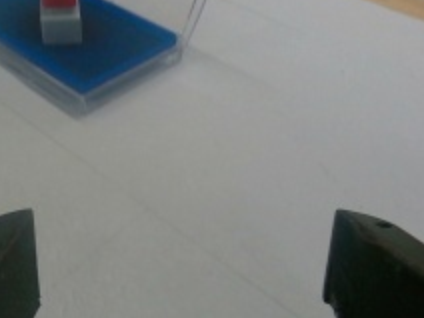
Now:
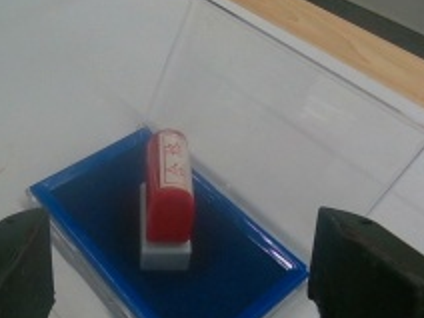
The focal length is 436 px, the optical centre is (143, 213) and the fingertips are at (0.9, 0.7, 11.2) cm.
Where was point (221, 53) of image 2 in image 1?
out of view
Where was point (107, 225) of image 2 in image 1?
[16, 24]
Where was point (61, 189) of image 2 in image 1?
out of view
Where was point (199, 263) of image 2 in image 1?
[90, 36]
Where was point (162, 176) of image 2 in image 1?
out of view
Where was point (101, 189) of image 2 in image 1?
[11, 5]
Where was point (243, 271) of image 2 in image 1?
[126, 41]
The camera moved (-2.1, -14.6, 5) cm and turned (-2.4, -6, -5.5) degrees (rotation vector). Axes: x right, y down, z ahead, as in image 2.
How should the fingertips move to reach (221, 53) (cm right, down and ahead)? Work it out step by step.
In image 1: out of view, so can't triangulate
Depth: about 24.3 cm
Right of the camera = (x - centre x) * depth / focal length = (221 - 143) * 24.3 / 436 = 4.3 cm
Down from the camera = (y - centre y) * depth / focal length = (53 - 213) * 24.3 / 436 = -8.9 cm
Offset = (right, down, depth) - fingertips = (4.3, -8.9, 24.3) - (0.9, 0.7, 11.2) = (3.4, -9.6, 13.1) cm
Would the fingertips close on that exact spot? no
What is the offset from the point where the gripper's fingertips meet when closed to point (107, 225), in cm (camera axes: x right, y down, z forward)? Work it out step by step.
In image 1: (16, 24)
Lens distortion: small
With the camera's turn undone = (16, 24) rotated by (2.4, 6, 5.5) degrees = (82, -3)
Disparity in y = -3 - 225 = -228 px
Pixels from centre = -3 - 213 = -216 px
Depth = (focal length * move down - pixels from centre * move ahead) / disparity = (436 * (-14.6) - (-216) * 5) / (-228) = (-6365.6 - (-1080)) / (-228) = -5285.6 / (-228) = 23.2 cm
Right of the camera = (x - centre x) * depth / focal length = (107 - 143) * 23.2 / 436 = -1.9 cm
Down from the camera = (y - centre y) * depth / focal length = (225 - 213) * 23.2 / 436 = 0.6 cm
Offset = (right, down, depth) - fingertips = (-1.9, 0.6, 23.2) - (0.9, 0.7, 11.2) = (-2.8, -0.1, 12.0) cm
Would the fingertips close on that exact spot? no
